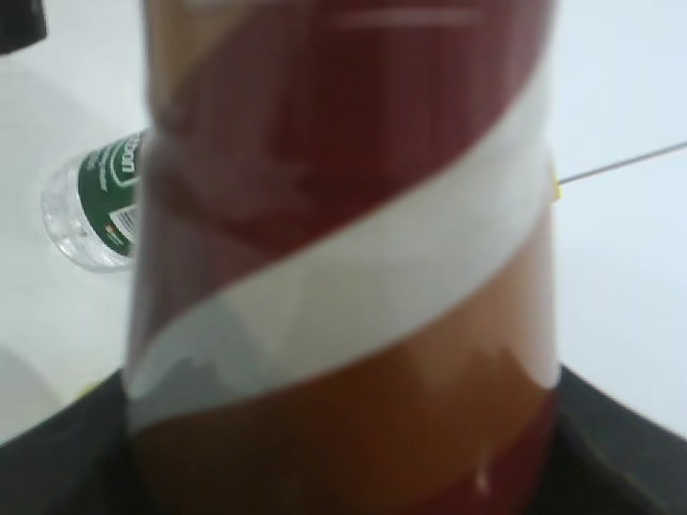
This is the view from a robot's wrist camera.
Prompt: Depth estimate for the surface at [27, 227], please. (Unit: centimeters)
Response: 25.3 cm

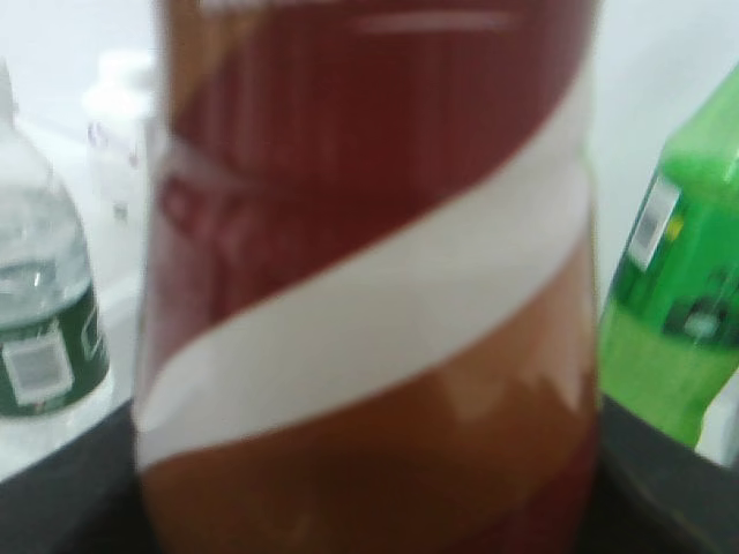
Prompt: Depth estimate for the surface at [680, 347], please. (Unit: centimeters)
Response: 23.7 cm

